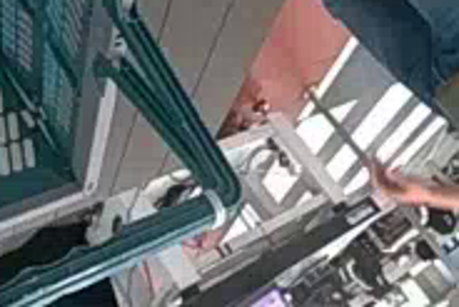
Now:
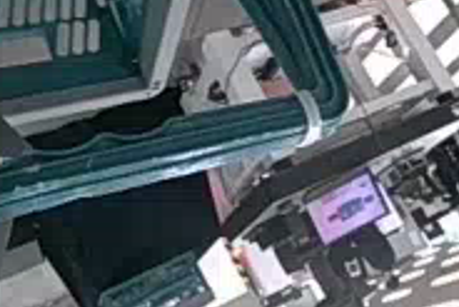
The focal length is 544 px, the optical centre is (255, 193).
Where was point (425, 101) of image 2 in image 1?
[322, 212]
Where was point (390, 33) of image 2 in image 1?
[282, 154]
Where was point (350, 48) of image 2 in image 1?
[248, 169]
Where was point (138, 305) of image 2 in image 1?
out of view
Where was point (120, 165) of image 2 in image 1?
moved
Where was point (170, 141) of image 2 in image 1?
moved
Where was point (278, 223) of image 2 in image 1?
out of view
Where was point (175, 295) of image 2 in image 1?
out of view
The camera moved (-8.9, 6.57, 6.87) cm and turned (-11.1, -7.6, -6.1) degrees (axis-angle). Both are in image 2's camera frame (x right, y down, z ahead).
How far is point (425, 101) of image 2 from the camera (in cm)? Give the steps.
Match in image 1: (322, 212)
Lens distortion: small
Corrected for the turn = (322, 212) rotated by (11.1, 7.6, 6.1) degrees = (401, 116)
Disparity in x = 401 − 425 = -24 px
Pixels from centre = 401 − 255 = 146 px
Depth = (focal length × move right − pixels from centre × move ahead) ÷ disparity = (544 × (-8.9) − 146 × 6.87) ÷ (-24) = (-4841.6 − 1003.02) ÷ (-24) = -5844.62 ÷ (-24) = 243.5 cm
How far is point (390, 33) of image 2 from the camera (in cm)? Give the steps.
Match in image 1: (282, 154)
Lens distortion: small
Corrected for the turn = (282, 154) rotated by (11.1, 7.6, 6.1) degrees = (368, 51)
Disparity in x = 368 − 390 = -22 px
Pixels from centre = 368 − 255 = 113 px
Depth = (focal length × move right − pixels from centre × move ahead) ÷ disparity = (544 × (-8.9) − 113 × 6.87) ÷ (-22) = (-4841.6 − 776.31) ÷ (-22) = -5617.91 ÷ (-22) = 255.4 cm
